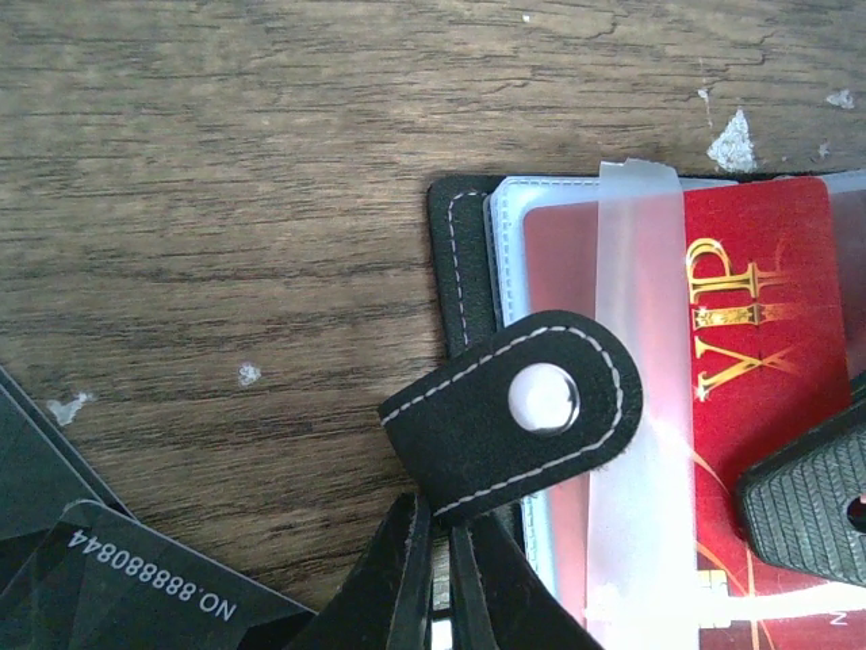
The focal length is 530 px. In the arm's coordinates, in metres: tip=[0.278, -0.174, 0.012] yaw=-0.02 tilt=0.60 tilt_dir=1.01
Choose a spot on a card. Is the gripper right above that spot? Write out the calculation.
Card: pixel (106, 582)
Spot straight below the gripper: (439, 520)
Gap right in the image ≈ -0.053 m
Gap up in the image ≈ -0.004 m
Image right, in the arm's axes = (cos(yaw), sin(yaw)) = (cos(-0.02), sin(-0.02)) = (1.000, -0.020)
Image up, in the arm's axes = (-sin(yaw), cos(yaw)) = (0.020, 1.000)
Move = gap right * image right + gap up * image up = -0.053 * (1.000, -0.020) + (-0.004) * (0.020, 1.000) = (-0.053, -0.003) m
New position = tip + move = (0.278, -0.174) + (-0.053, -0.003) = (0.225, -0.177) m
Length of the move = sqrt((-0.053)^2 + (-0.003)^2) = 0.053 m
Lined up (within 0.02 m)? 0.053 >= 0.02, so no
